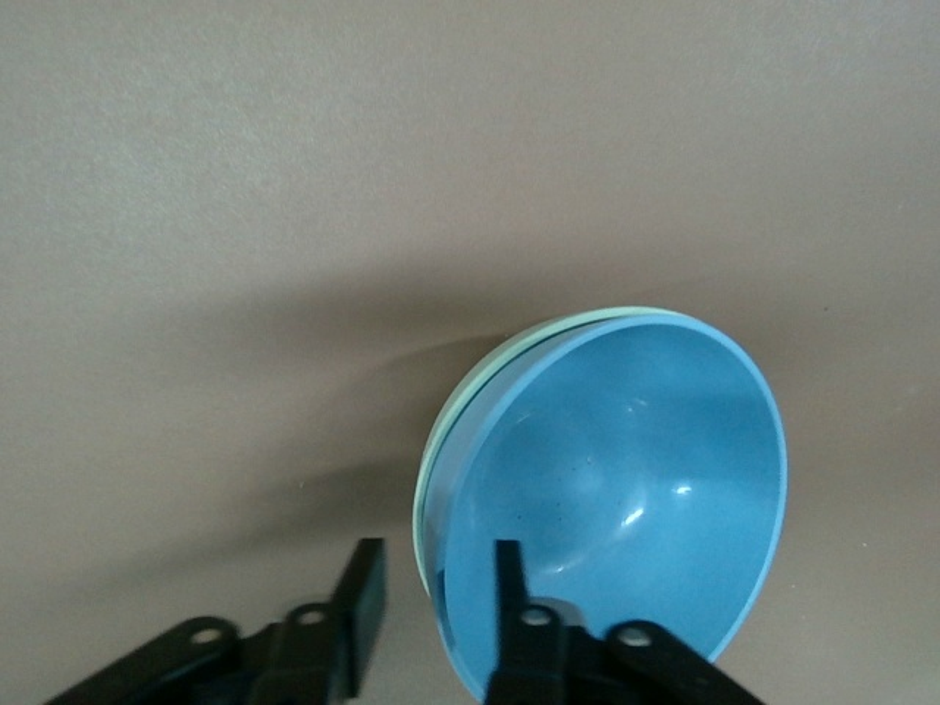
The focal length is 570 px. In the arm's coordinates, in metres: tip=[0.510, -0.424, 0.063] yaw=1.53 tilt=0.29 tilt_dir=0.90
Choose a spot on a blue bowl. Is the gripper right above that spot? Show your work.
Blue bowl: pixel (622, 448)
Where the gripper would land: (438, 574)
Gap right in the image ≈ 0.087 m
Gap up in the image ≈ 0.006 m
Image right, in the arm's axes = (cos(yaw), sin(yaw)) = (cos(1.53), sin(1.53)) = (0.041, 0.999)
Image up, in the arm's axes = (-sin(yaw), cos(yaw)) = (-0.999, 0.041)
Move = gap right × image right + gap up × image up = 0.087 × (0.041, 0.999) + 0.006 × (-0.999, 0.041) = (-0.002, 0.087) m
New position = tip + move = (0.510, -0.424) + (-0.002, 0.087) = (0.508, -0.337) m
Length of the move = √((-0.002)² + 0.087²) = 0.087 m
Lined up (within 0.02 m)? 0.087 ≥ 0.02, so no
